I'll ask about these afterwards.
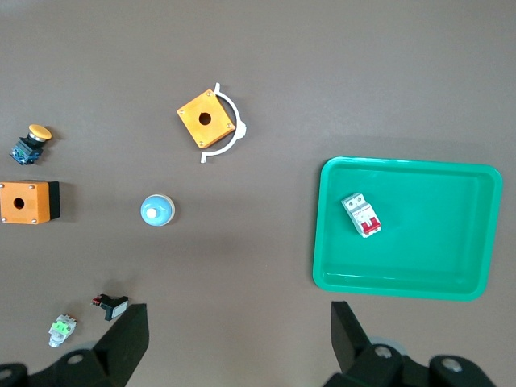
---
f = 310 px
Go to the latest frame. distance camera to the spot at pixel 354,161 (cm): 57.8
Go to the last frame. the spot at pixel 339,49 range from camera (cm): 57.1
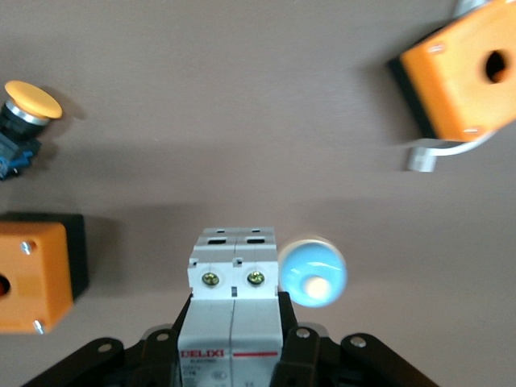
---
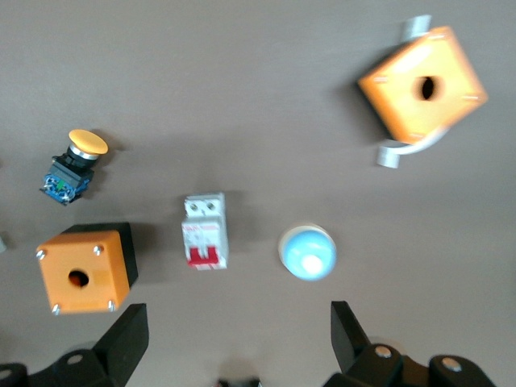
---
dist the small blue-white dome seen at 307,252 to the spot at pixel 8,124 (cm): 36.0
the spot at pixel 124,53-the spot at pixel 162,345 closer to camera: spot at pixel 124,53
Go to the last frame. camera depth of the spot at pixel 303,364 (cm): 42.9
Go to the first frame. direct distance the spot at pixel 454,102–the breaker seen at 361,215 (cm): 27.4
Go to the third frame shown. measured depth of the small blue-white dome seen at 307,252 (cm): 34.2
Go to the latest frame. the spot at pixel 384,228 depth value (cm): 37.7
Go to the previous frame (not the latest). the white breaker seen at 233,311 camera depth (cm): 12.3
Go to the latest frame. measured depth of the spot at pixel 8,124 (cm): 34.3
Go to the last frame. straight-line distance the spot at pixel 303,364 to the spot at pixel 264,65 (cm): 38.8
